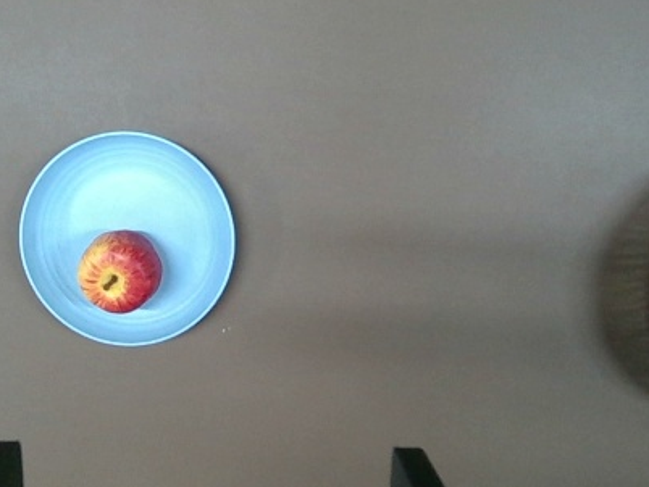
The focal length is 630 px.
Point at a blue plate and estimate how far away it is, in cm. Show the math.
Position in the image: (136, 183)
Edge pixels: (20, 239), (234, 239)
Apparent size = 234 - 20 = 214 px
Physical size ≈ 19.9 cm
Depth = focal length · physical size / apparent size = 630 · 19.9 / 214 = 58.6 cm
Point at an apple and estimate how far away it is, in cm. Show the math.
Position in the image: (121, 268)
Edge pixels: (90, 301), (149, 241)
Apparent size = √((149 - 90)² + (301 - 241)²) = 84 px
Physical size ≈ 7.3 cm
Depth = focal length · physical size / apparent size = 630 · 7.3 / 84 = 54.8 cm
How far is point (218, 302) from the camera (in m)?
0.60
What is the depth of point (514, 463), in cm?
61.7
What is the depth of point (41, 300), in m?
0.58
